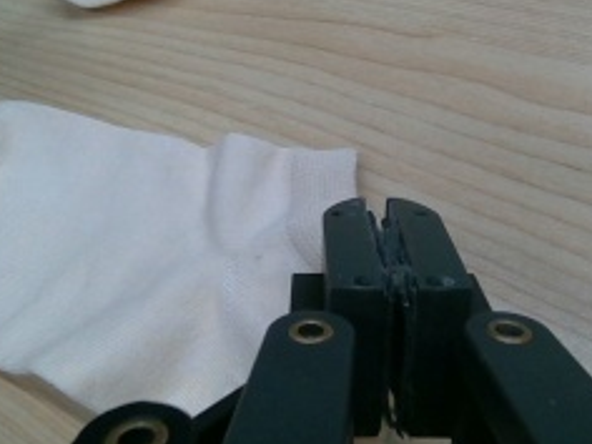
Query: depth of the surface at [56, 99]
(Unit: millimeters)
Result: It's 205 mm away.
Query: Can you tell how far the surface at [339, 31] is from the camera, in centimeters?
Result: Approximately 18.9 cm.
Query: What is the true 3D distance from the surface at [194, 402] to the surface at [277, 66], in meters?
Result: Around 0.119 m.
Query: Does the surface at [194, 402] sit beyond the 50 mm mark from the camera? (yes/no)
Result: yes
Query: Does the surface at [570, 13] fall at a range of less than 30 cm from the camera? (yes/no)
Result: yes
